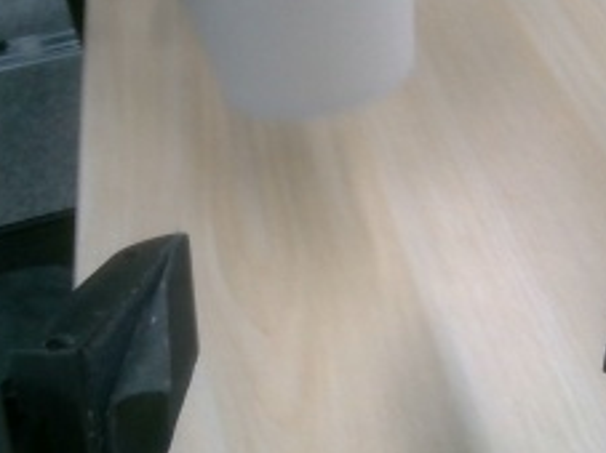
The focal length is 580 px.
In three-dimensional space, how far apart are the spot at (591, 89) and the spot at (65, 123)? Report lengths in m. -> The spot at (591, 89) and the spot at (65, 123) are 1.092 m apart.
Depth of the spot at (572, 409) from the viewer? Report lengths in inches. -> Along the camera's viewing axis, the spot at (572, 409) is 6.0 in out.
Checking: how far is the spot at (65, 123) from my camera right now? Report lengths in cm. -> From the viewpoint of this photo, the spot at (65, 123) is 114.2 cm away.
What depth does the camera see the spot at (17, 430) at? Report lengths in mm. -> The spot at (17, 430) sits 67 mm from the camera.
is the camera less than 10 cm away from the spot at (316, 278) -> No
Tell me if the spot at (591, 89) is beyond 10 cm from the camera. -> Yes
